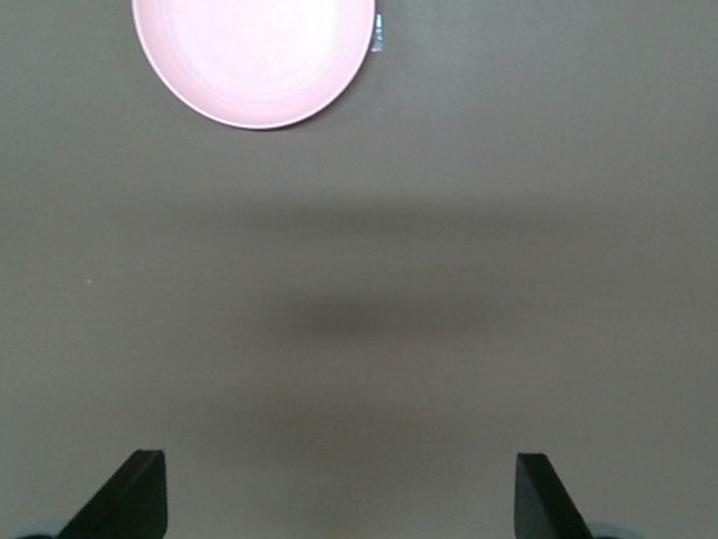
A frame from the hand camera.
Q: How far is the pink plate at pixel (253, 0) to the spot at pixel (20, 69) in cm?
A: Measured point to point, the pink plate at pixel (253, 0) and the spot at pixel (20, 69) are 22.1 cm apart.
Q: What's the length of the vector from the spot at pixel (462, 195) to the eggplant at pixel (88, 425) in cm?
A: I can't find the eggplant in this picture.
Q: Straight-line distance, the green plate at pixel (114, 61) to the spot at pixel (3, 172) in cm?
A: I don't see a green plate.
